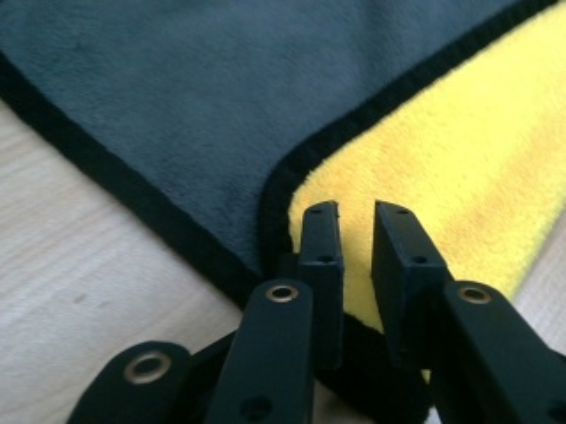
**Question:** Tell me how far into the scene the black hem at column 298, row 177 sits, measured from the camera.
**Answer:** 4.9 inches

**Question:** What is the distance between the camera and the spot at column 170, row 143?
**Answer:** 4.9 inches

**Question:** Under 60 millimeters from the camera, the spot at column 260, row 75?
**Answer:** no

